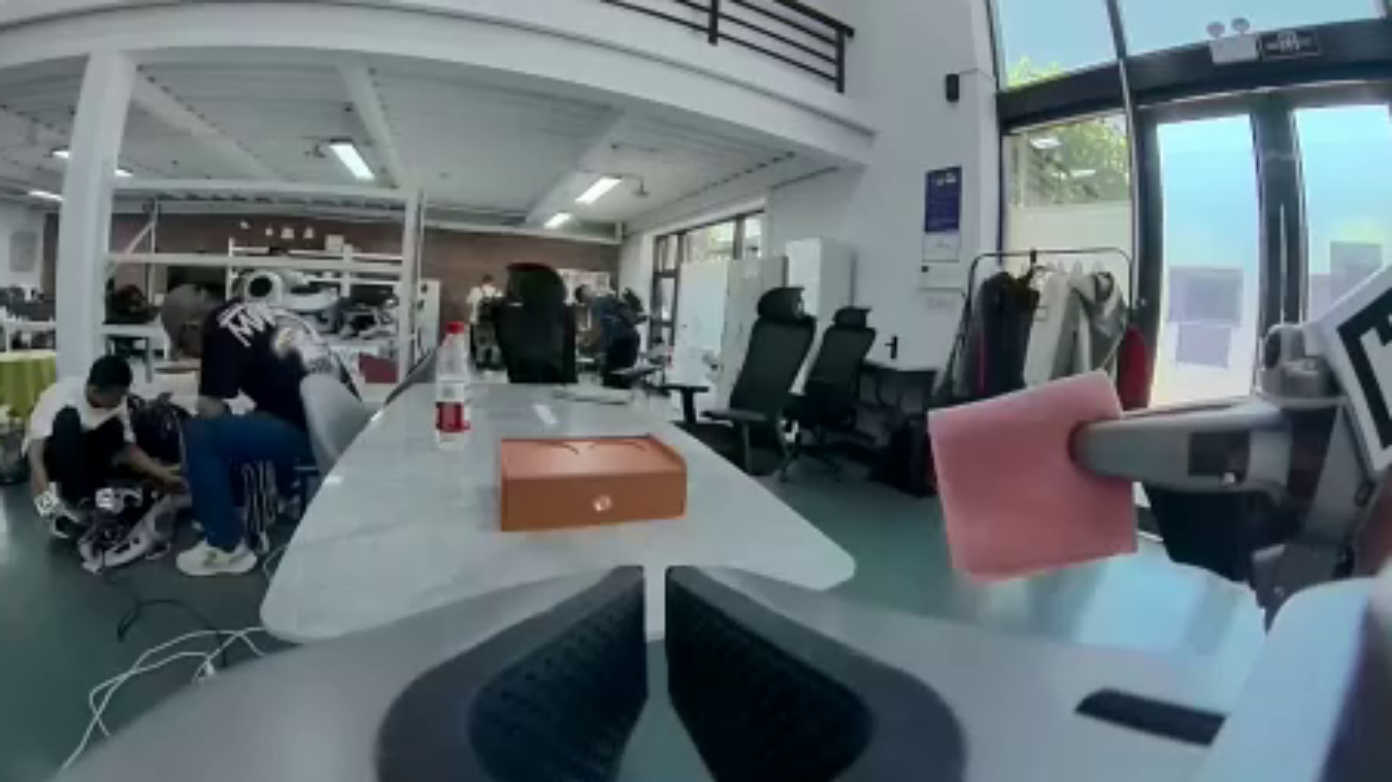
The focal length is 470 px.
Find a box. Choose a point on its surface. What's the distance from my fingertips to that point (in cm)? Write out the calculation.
Where the fingertips would meet: at (680, 558), depth: about 11.0 cm
Box: at (592, 480), depth: about 55.6 cm
Ahead = object depth - fingertip depth = 55.6 - 11.0 = 44.6 cm
Right of the fingertips: about -7.6 cm
Down from the fingertips: about 11.4 cm
Distance = sqrt(ahead^2 + right^2 + down^2) = sqrt(44.6^2 + (-7.6)^2 + 11.4^2) = 46.7 cm
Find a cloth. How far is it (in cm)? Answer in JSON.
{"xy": [1031, 474], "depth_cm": 21.1}
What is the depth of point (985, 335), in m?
2.356
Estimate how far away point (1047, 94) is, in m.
2.338
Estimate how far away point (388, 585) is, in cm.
38.4
